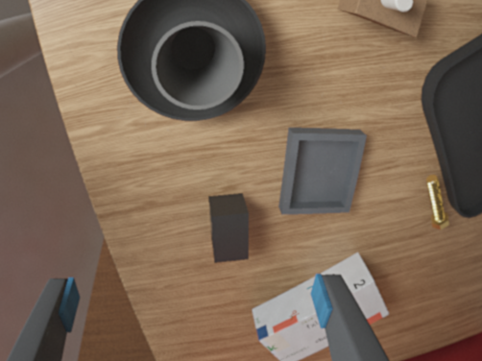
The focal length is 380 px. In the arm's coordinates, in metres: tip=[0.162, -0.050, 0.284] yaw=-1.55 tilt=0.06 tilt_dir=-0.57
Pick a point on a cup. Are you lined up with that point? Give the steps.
Cup: pixel (197, 65)
Going straight down, the gripper lands at: (182, 78)
Offset right in the picture ~ 0.015 m
Offset up in the picture ~ 0.005 m
Picture right, in the arm's axes = (cos(yaw), sin(yaw)) = (cos(-1.55), sin(-1.55)) = (0.021, -1.000)
Picture up, in the arm's axes = (-sin(yaw), cos(yaw)) = (1.000, 0.021)
Move = offset right * picture right + offset up * picture up = 0.015 * (0.021, -1.000) + 0.005 * (1.000, 0.021) = (0.005, -0.015) m
Target = tip + move = (0.162, -0.050) + (0.005, -0.015) = (0.167, -0.065) m
Length of the move = sqrt(0.005**2 + (-0.015)**2) = 0.016 m
Lined up (within 0.02 m)? 0.016 < 0.02, so yes
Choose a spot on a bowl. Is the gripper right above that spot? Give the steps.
Bowl: pixel (174, 12)
Going straight down, the gripper lands at: (182, 78)
Offset right in the picture ~ -0.006 m
Offset up in the picture ~ 0.057 m
Picture right, in the arm's axes = (cos(yaw), sin(yaw)) = (cos(-1.55), sin(-1.55)) = (0.021, -1.000)
Picture up, in the arm's axes = (-sin(yaw), cos(yaw)) = (1.000, 0.021)
Move = offset right * picture right + offset up * picture up = -0.006 * (0.021, -1.000) + 0.057 * (1.000, 0.021) = (0.057, 0.007) m
Target = tip + move = (0.162, -0.050) + (0.057, 0.007) = (0.219, -0.043) m
Length of the move = sqrt(0.057**2 + 0.007**2) = 0.057 m
Lined up (within 0.02 m)? 0.057 >= 0.02, so no
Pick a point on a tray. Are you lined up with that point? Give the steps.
Tray: pixel (321, 170)
Going straight down, the gripper lands at: (182, 78)
Offset right in the picture ~ 0.156 m
Offset up in the picture ~ -0.113 m
Picture right, in the arm's axes = (cos(yaw), sin(yaw)) = (cos(-1.55), sin(-1.55)) = (0.021, -1.000)
Picture up, in the arm's axes = (-sin(yaw), cos(yaw)) = (1.000, 0.021)
Move = offset right * picture right + offset up * picture up = 0.156 * (0.021, -1.000) + (-0.113) * (1.000, 0.021) = (-0.110, -0.158) m
Target = tip + move = (0.162, -0.050) + (-0.110, -0.158) = (0.052, -0.208) m
Length of the move = sqrt((-0.110)**2 + (-0.158)**2) = 0.193 m
Lined up (within 0.02 m)? 0.193 >= 0.02, so no
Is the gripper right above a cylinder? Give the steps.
Cylinder: pixel (397, 0)
Going straight down, the gripper lands at: (182, 78)
Offset right in the picture ~ 0.178 m
Offset up in the picture ~ 0.084 m
Picture right, in the arm's axes = (cos(yaw), sin(yaw)) = (cos(-1.55), sin(-1.55)) = (0.021, -1.000)
Picture up, in the arm's axes = (-sin(yaw), cos(yaw)) = (1.000, 0.021)
Move = offset right * picture right + offset up * picture up = 0.178 * (0.021, -1.000) + 0.084 * (1.000, 0.021) = (0.088, -0.176) m
Target = tip + move = (0.162, -0.050) + (0.088, -0.176) = (0.250, -0.226) m
Length of the move = sqrt(0.088**2 + (-0.176)**2) = 0.197 m
Lined up (within 0.02 m)? 0.197 >= 0.02, so no
